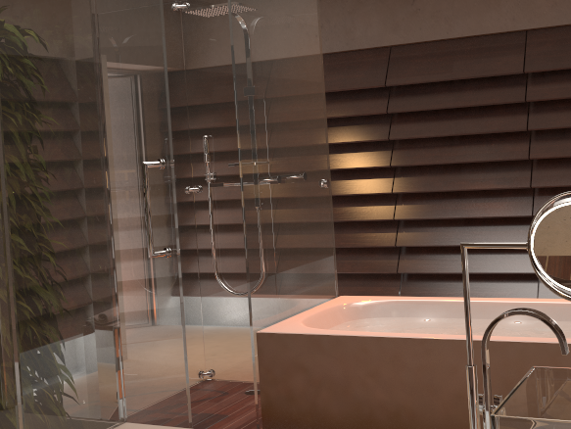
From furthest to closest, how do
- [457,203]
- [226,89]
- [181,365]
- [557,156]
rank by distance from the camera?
[457,203] > [557,156] > [226,89] > [181,365]

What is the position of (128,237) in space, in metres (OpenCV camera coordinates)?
(-0.70, 0.10, 3.95)

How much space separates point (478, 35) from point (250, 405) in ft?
9.71

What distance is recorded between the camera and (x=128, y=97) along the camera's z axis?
3822 millimetres

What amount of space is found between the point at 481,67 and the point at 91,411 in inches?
166

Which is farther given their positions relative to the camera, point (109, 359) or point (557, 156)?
point (557, 156)

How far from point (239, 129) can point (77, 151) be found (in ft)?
5.58

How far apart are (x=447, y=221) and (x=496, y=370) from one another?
2.70 metres

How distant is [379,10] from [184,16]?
1.70 m

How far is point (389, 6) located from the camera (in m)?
6.06

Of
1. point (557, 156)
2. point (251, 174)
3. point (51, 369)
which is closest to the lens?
point (51, 369)

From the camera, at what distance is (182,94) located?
16.4 feet

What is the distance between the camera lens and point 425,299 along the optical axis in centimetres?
439

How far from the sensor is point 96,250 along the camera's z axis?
2.25 m

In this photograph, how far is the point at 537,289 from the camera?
572 cm

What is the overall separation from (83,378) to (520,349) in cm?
181

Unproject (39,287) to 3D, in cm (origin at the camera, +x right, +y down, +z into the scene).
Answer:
(-57, 17, 207)

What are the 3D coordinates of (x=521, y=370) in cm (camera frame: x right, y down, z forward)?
(91, 60, 335)

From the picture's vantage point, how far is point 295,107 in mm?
4319

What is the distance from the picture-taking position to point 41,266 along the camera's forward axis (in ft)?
6.82

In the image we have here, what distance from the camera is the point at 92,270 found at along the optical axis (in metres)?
2.23

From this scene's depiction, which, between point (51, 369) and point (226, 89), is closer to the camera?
point (51, 369)
